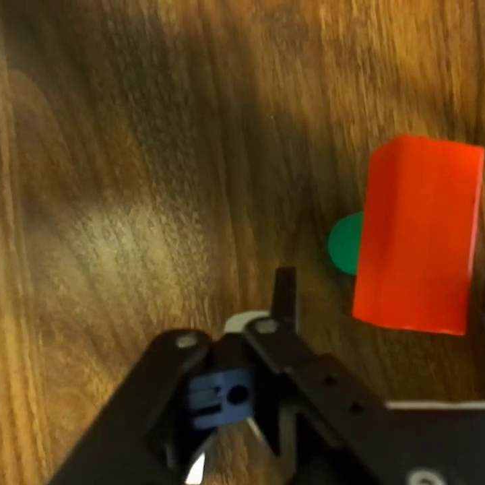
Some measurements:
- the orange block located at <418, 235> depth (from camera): 152 millimeters
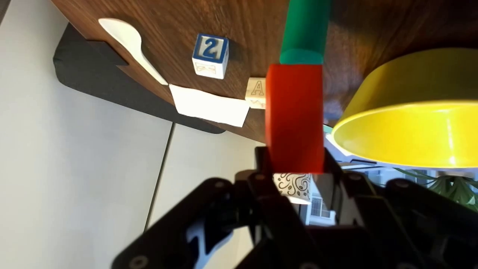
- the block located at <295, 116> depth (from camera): 151 millimeters
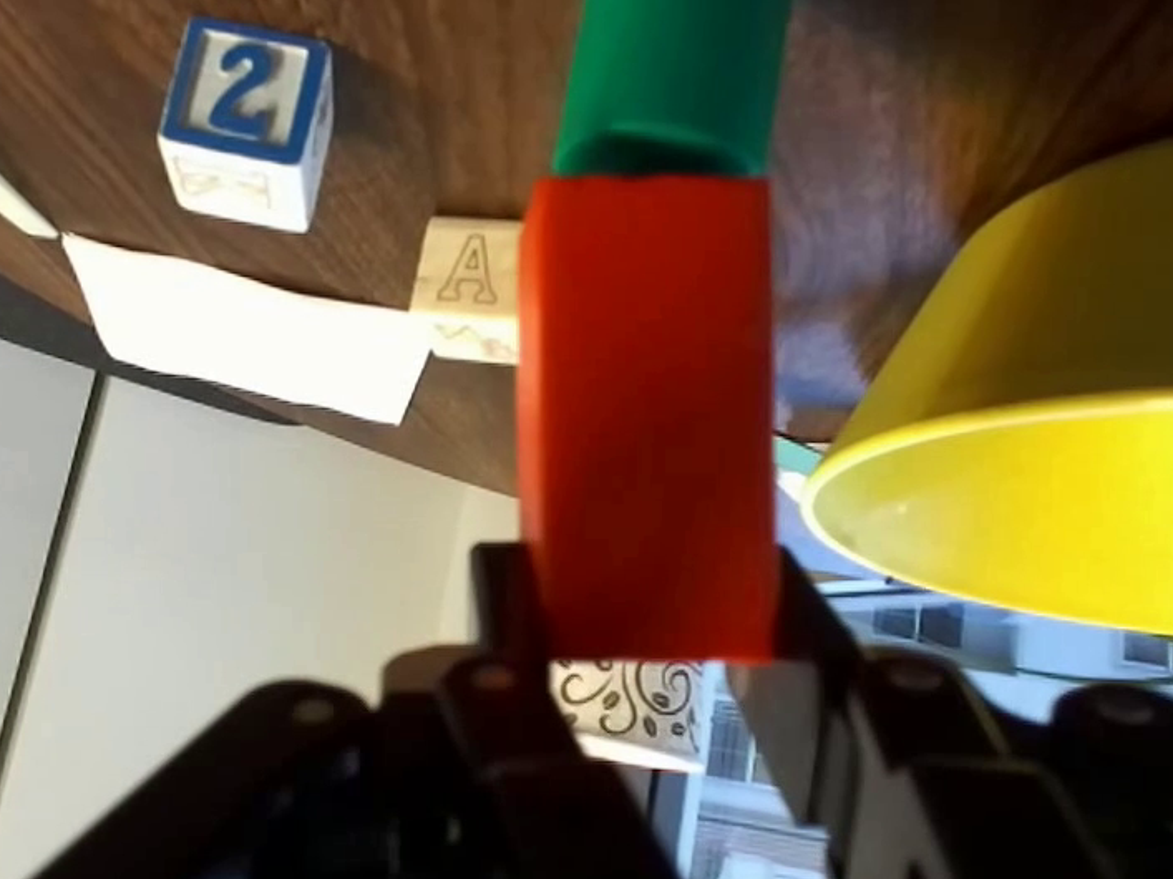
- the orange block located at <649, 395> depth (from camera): 147 millimeters
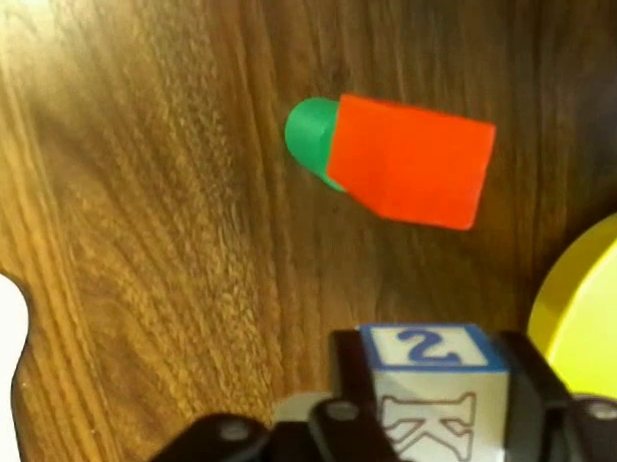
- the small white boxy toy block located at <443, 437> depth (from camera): 155 millimeters
